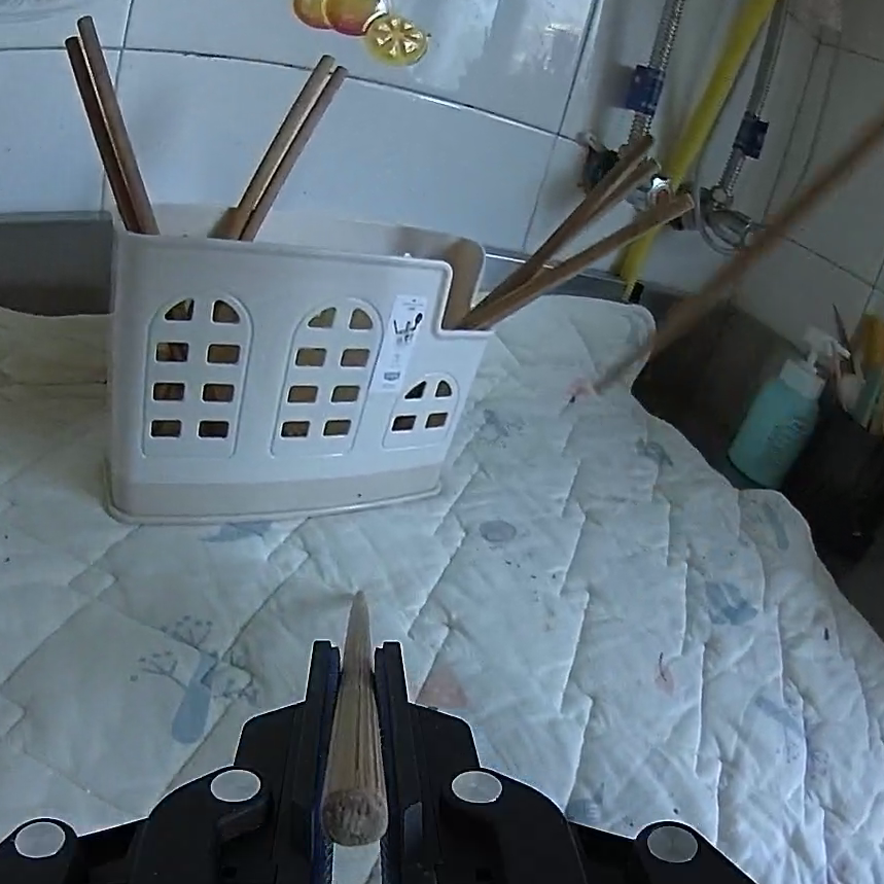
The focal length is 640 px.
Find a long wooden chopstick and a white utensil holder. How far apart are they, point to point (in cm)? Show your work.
Long wooden chopstick: pixel (340, 74), depth ≈ 26.6 cm
White utensil holder: pixel (288, 372), depth ≈ 28.0 cm
Difference across the image ≈ 15.7 cm
Depth difference = 28.0 − 26.6 = 1.4 cm
Distance = √(difference across the image² + depth difference²) = √(15.7² + 1.4²) = 15.8 cm
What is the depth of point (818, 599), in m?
0.378
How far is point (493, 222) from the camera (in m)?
0.465
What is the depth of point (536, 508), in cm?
38.8
